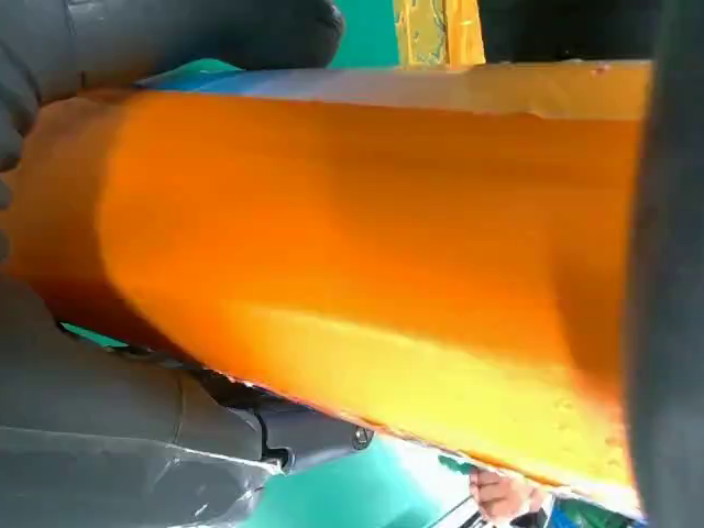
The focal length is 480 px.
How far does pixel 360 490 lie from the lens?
1.739 feet

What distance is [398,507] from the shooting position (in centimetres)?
61.7

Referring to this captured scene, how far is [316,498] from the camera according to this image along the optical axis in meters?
0.483

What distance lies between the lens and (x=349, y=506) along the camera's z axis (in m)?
0.535
